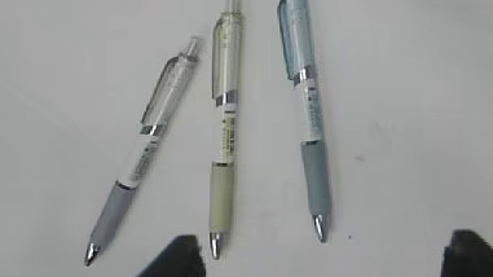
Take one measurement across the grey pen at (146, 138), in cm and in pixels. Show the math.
Physical size ≈ 15.0 cm
Edges: (87, 266), (193, 38)
Apparent size = sqrt((193 - 87)^2 + (266 - 38)^2) = 251 px
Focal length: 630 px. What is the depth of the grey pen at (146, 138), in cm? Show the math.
Distance = focal length * physical size / apparent size = 630 * 15.0 / 251 = 37.6 cm
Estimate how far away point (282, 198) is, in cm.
35.6
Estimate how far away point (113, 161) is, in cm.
37.8
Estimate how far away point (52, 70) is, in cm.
38.4
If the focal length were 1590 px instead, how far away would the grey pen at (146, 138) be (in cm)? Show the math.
Distance = focal length * physical size / apparent size = 1590 * 15.0 / 251 = 95.0 cm
